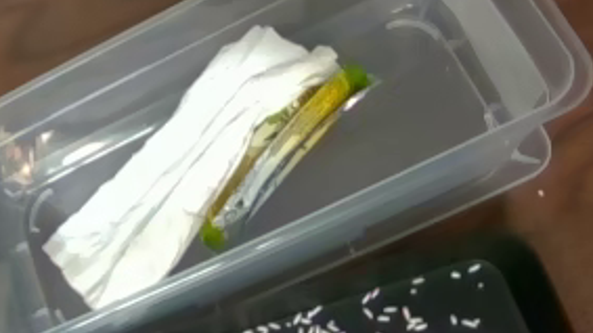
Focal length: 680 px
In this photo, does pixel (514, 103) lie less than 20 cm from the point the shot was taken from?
no

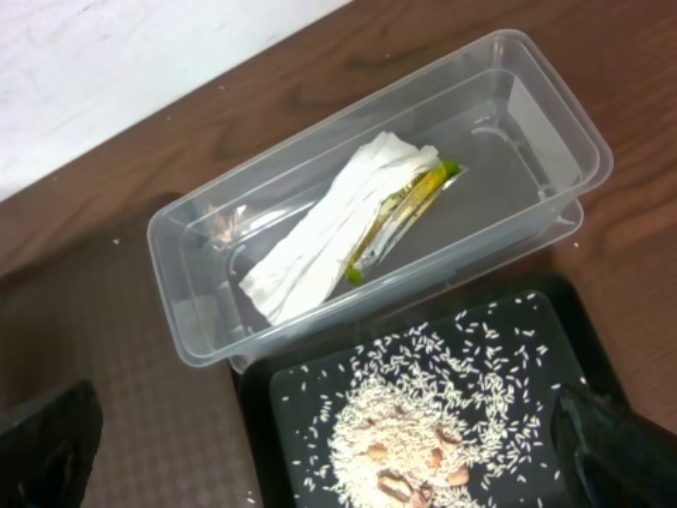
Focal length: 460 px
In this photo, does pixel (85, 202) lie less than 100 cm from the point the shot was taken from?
yes

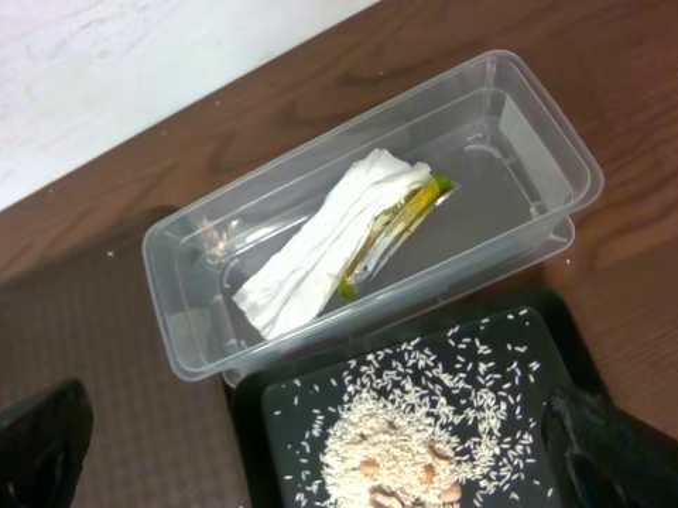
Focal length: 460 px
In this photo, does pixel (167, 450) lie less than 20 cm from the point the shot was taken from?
no

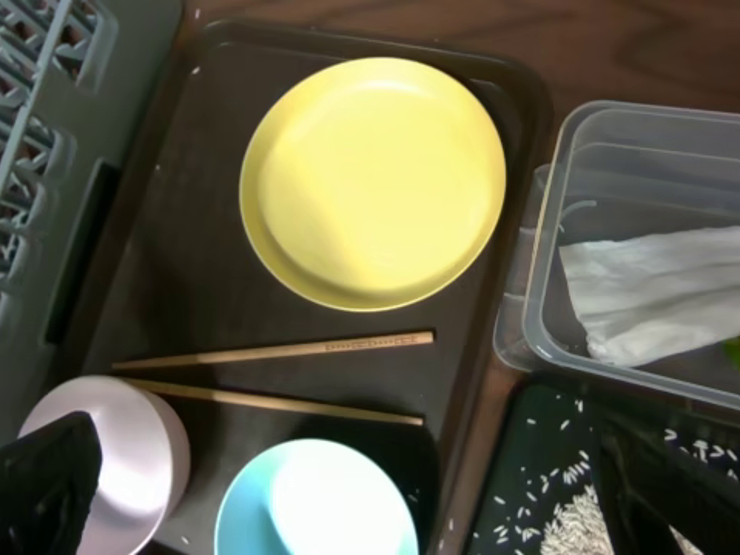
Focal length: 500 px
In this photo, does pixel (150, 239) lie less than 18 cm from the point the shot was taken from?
no

